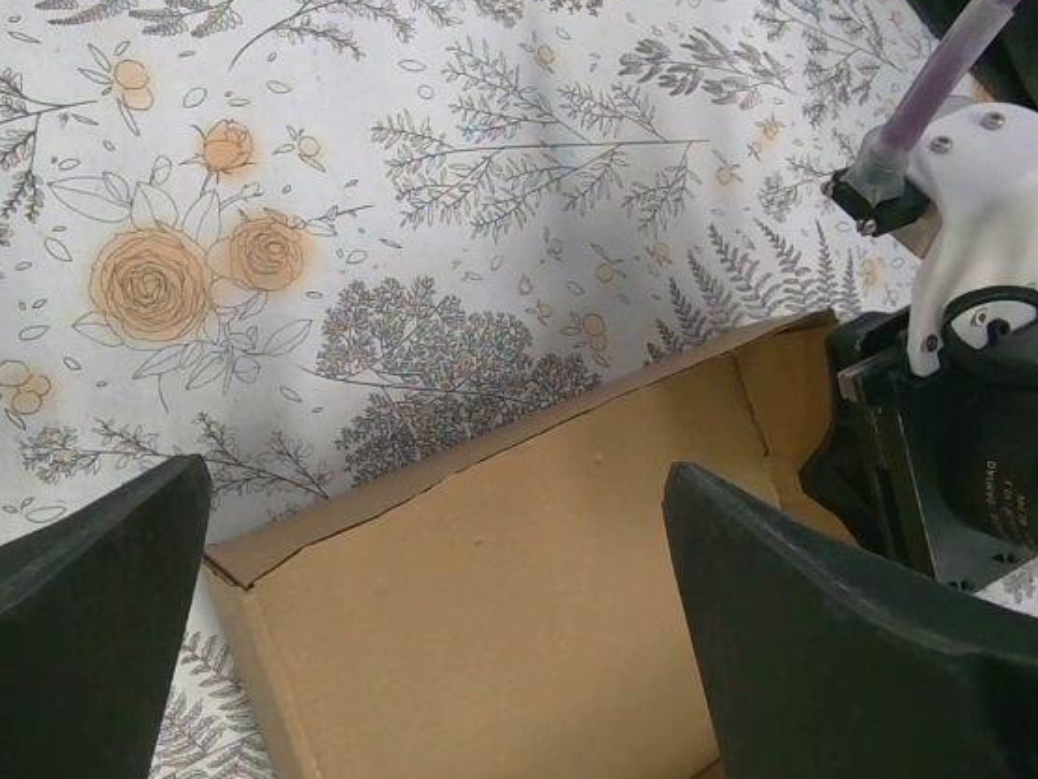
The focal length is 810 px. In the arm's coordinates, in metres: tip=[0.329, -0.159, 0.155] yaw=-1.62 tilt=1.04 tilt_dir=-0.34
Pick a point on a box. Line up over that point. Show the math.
Box: pixel (450, 613)
Where the gripper would land: (256, 458)
Offset right in the picture ≈ 0.071 m
Offset up in the picture ≈ -0.057 m
Picture right, in the arm's axes = (cos(yaw), sin(yaw)) = (cos(-1.62), sin(-1.62)) = (-0.049, -0.999)
Picture up, in the arm's axes = (-sin(yaw), cos(yaw)) = (0.999, -0.049)
Move = offset right · picture right + offset up · picture up = 0.071 · (-0.049, -0.999) + (-0.057) · (0.999, -0.049) = (-0.060, -0.068) m
Goal = tip + move = (0.329, -0.159) + (-0.060, -0.068) = (0.269, -0.227) m
Length of the move = √((-0.060)² + (-0.068)²) = 0.091 m
Lined up before the move (within 0.02 m)? 0.091 ≥ 0.02, so no
